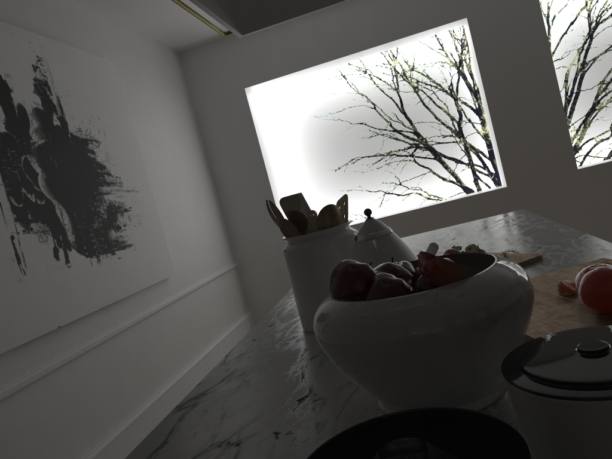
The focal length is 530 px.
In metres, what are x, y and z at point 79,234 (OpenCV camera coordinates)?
(-1.04, 0.02, 2.43)

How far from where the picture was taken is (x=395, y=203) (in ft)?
14.7

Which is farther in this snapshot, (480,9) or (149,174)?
(480,9)

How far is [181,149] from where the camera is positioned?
12.7ft

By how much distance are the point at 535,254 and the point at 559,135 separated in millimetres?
2935

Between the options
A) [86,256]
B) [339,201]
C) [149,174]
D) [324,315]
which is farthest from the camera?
[149,174]

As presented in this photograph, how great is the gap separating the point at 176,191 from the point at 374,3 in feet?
6.62

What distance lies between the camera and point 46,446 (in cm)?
201

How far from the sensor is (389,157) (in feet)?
14.6

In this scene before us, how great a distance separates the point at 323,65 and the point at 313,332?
3.35 meters

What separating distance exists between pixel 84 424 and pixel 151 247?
3.55ft

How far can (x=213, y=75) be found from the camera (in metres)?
4.24

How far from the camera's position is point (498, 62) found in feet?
12.5

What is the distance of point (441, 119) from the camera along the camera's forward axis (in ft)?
14.2

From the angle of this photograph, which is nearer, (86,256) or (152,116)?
(86,256)

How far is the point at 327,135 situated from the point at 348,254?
139 inches

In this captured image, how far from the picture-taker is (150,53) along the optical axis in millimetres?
3746

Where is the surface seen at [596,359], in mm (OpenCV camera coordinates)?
(241, 108, 441)

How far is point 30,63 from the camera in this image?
2387mm

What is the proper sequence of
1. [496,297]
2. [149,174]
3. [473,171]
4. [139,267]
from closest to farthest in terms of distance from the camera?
[496,297]
[139,267]
[149,174]
[473,171]

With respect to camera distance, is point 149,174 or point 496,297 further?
point 149,174

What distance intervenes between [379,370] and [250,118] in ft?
12.5

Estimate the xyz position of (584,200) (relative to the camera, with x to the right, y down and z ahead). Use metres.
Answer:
(2.01, -0.21, 3.81)
